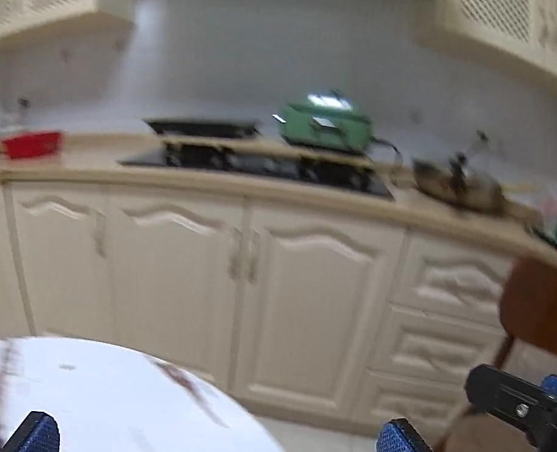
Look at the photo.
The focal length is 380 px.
[request] How far are pixel (463, 242) and the green pot at (328, 122) from each other?
[reply] 455 mm
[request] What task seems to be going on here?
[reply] Unclear; the gripper isn't visibly holding anything
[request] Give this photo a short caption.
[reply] Kitchen counter with cookware, seen past a white table
[request] From the camera, how far is the green pot at (328, 122)?
[reply] 988 mm
[request] Camera-to-pixel (55, 397) range?
[reply] 329 mm
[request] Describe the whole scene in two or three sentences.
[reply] This is a slightly blurry view of a kitchen with cream cabinets and drawers under a curved-looking countertop. A black hob on the counter holds a dark flat pan and a green pot, with a metal pan with a lid to the right and a red container at the far left. In the foreground there is a white rounded tabletop, part of a brown chair, and blue and black gripper parts at the bottom edge.
